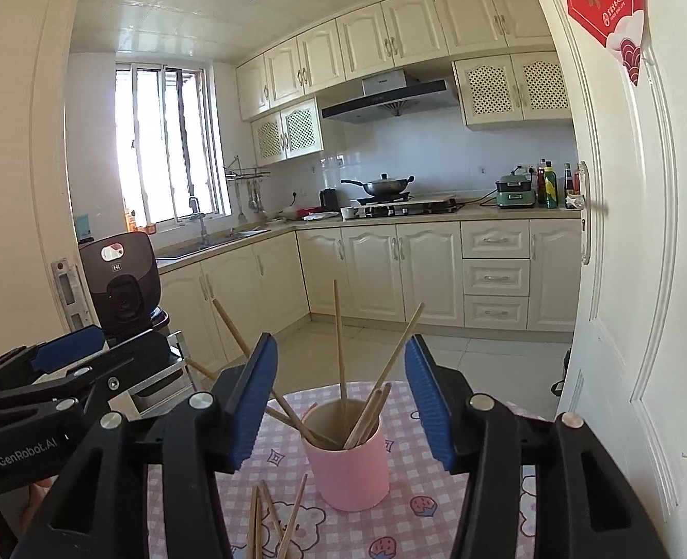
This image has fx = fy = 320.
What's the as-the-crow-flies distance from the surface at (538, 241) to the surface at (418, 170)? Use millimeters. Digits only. 1082
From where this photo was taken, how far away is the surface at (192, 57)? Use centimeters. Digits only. 193.4
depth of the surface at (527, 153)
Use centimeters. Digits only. 175.8
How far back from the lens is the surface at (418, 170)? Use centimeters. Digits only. 222.0
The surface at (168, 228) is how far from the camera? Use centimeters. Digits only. 203.3
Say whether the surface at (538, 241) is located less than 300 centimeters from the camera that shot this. Yep
